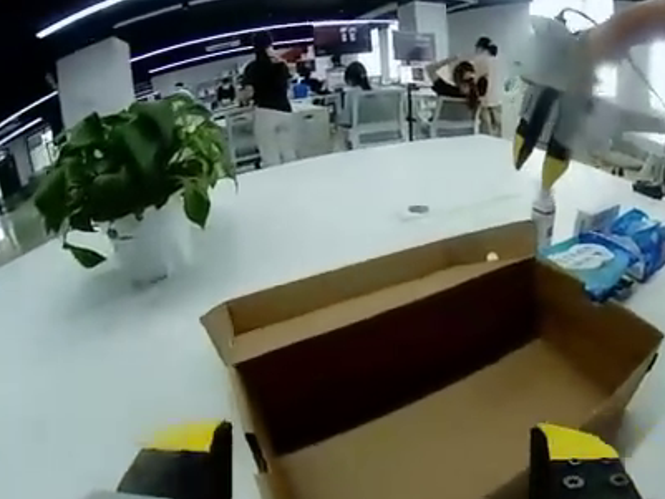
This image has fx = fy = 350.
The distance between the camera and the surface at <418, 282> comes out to 41.8 cm.
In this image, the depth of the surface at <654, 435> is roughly 17.2 cm.
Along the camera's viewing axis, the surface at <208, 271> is 54.8 cm out.
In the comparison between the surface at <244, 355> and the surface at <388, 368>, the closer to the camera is the surface at <244, 355>.
